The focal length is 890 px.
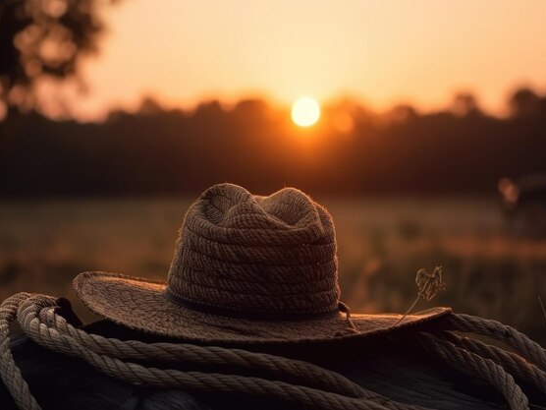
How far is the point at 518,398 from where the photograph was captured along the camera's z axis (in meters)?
1.99

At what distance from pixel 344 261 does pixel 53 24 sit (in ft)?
30.1

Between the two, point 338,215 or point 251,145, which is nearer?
point 338,215

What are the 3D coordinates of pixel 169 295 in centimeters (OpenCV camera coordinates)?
(-27, 23, 229)

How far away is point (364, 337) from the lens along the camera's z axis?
2.08 m

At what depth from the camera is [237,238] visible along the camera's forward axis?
2147mm

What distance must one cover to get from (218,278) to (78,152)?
119 feet

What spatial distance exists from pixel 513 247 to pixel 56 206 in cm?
2411

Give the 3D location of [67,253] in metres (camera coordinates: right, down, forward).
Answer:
(-2.58, 0.60, 11.15)

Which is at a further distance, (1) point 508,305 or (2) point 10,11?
(2) point 10,11

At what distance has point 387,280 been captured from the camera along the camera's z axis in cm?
750

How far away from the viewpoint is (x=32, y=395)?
6.20 feet

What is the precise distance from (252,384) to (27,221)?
2414 centimetres

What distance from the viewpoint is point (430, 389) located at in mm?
2097

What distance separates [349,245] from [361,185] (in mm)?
26703

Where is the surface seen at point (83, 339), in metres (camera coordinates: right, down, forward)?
(-0.41, 0.29, 1.91)

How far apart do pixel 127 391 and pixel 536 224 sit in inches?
635

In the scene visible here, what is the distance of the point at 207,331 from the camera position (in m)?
2.02

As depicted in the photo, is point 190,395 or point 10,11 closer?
point 190,395

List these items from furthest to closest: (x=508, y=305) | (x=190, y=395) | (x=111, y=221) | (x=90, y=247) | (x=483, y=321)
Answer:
(x=111, y=221)
(x=90, y=247)
(x=508, y=305)
(x=483, y=321)
(x=190, y=395)

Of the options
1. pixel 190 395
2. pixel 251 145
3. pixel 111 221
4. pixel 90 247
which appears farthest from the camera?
pixel 251 145

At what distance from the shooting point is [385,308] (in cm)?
611

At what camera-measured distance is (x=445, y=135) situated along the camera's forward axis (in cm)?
3770
